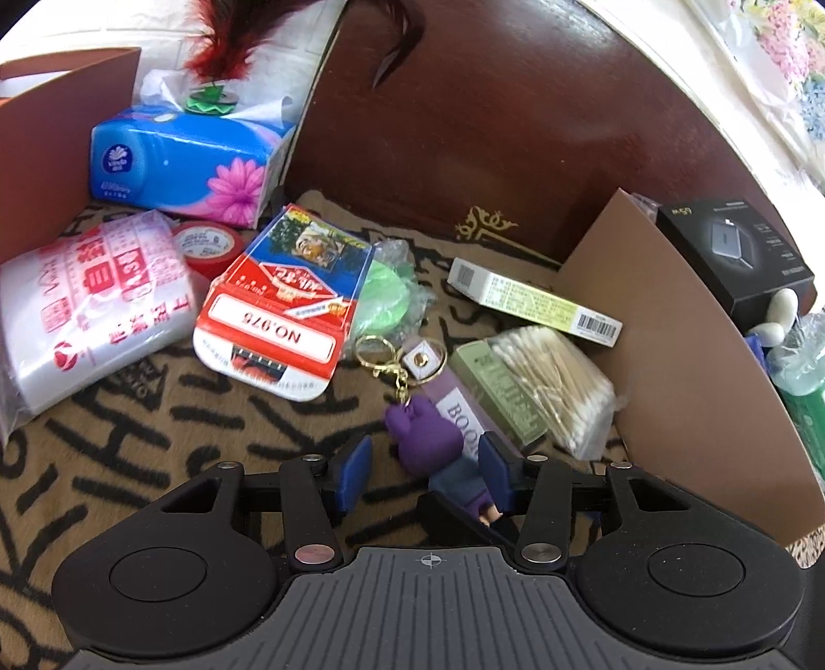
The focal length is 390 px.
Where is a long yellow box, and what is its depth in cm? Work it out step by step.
Pixel: (536, 299)
Edge pixels: (527, 320), (539, 288)
Apparent size = √((539 − 527)² + (320 − 288)²) = 34 px
Actual size ≈ 2.2 cm
Distance from the camera = focal length × actual size / apparent size = 390 × 2.2 / 34 = 25.2 cm
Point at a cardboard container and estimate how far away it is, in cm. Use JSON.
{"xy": [686, 381], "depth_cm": 20.7}
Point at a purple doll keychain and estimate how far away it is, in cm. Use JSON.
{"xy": [427, 438], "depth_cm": 15.5}
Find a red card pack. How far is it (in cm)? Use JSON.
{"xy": [283, 304], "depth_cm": 14.9}
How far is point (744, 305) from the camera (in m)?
0.175
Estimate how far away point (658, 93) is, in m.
0.237
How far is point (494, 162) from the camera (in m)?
0.290
